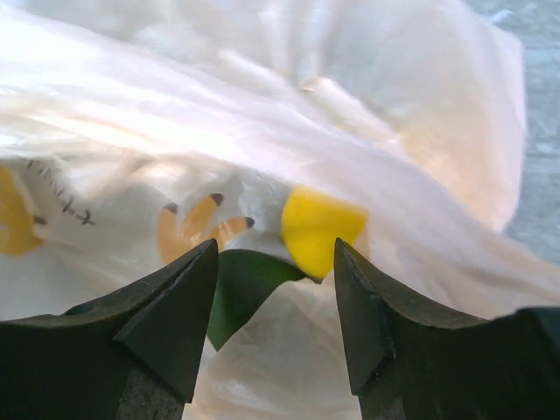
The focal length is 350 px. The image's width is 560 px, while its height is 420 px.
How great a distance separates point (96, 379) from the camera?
60 mm

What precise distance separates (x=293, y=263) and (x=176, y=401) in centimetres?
8.3

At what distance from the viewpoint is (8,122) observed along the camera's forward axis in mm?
180

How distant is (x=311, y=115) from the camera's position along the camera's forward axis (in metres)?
0.181

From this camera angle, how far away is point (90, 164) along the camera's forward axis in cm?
18.0

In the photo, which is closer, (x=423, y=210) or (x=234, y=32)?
(x=423, y=210)

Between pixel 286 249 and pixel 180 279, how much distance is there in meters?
0.073

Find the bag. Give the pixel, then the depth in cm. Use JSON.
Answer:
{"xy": [262, 87], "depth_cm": 18.8}

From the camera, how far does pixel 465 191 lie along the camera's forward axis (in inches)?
7.42

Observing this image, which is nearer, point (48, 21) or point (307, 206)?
point (307, 206)

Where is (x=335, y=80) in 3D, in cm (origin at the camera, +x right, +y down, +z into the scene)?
(2.8, -7.3, 19.6)

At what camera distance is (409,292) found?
9.1cm

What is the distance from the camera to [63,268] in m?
0.203

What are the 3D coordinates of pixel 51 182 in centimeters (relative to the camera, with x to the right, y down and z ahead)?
(-12.4, -1.4, 17.9)

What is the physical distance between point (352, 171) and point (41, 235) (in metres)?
0.180

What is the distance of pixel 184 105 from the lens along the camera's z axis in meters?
0.178

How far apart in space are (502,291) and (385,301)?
0.133 m
